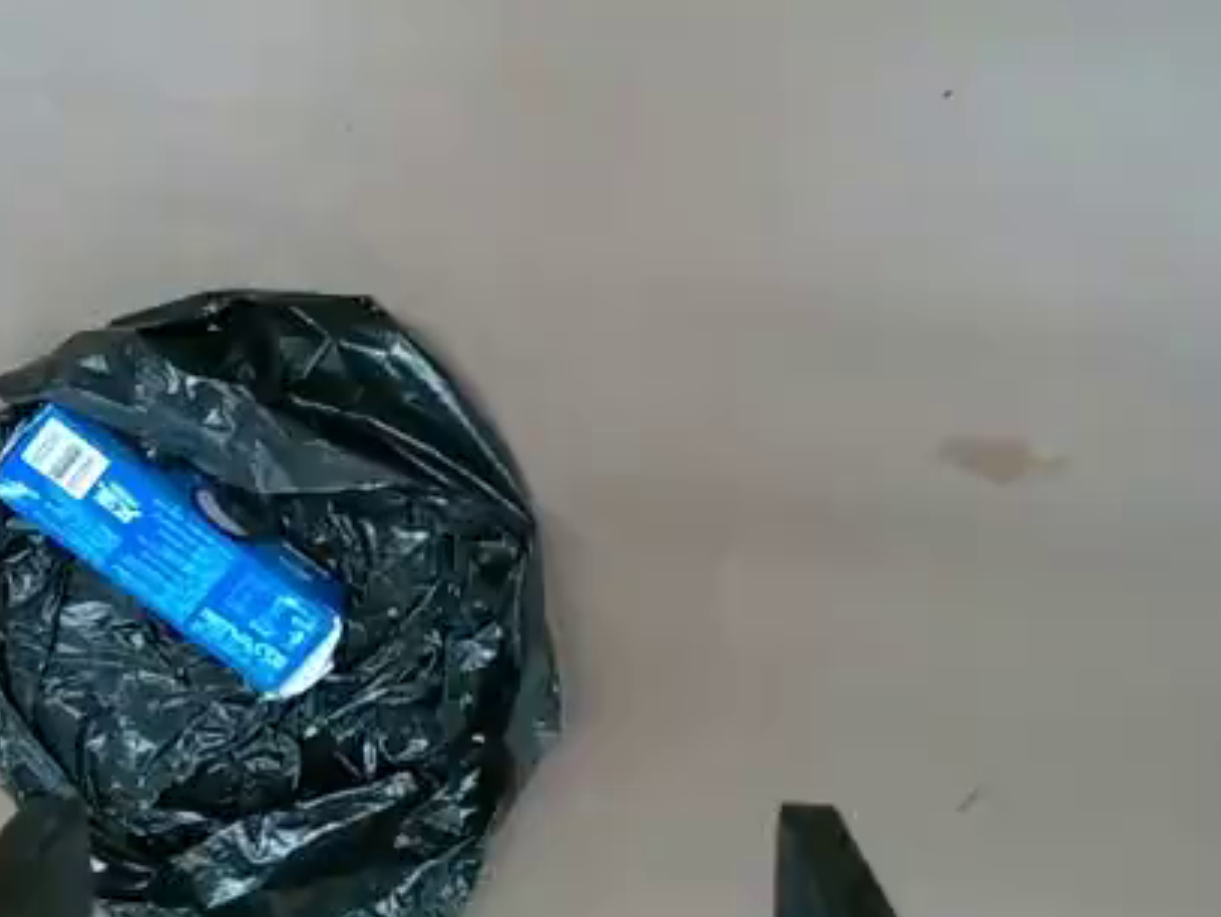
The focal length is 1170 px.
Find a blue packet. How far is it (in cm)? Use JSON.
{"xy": [260, 605], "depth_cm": 57.5}
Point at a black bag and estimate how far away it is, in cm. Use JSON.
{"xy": [293, 840], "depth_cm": 63.5}
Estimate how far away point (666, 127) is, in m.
0.58
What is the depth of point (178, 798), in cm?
65.0
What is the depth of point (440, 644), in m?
0.63
